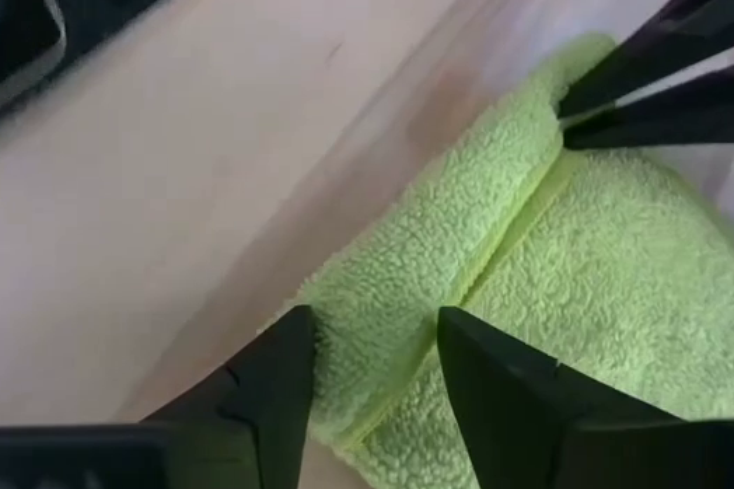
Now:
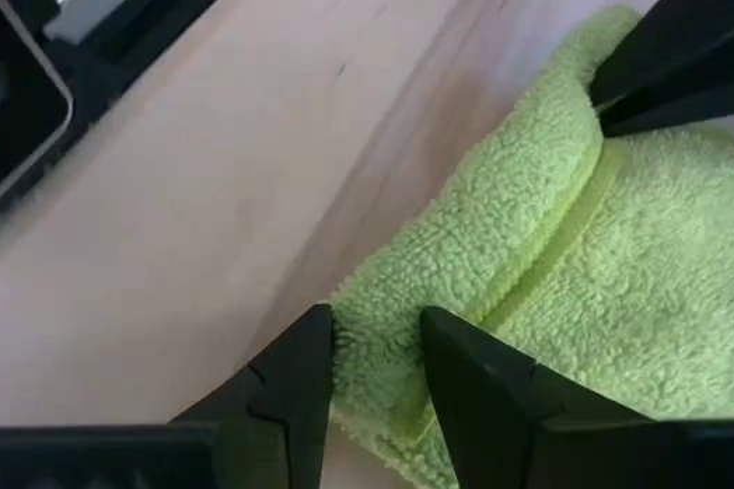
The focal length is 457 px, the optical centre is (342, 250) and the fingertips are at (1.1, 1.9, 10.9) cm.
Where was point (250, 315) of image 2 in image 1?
[194, 301]
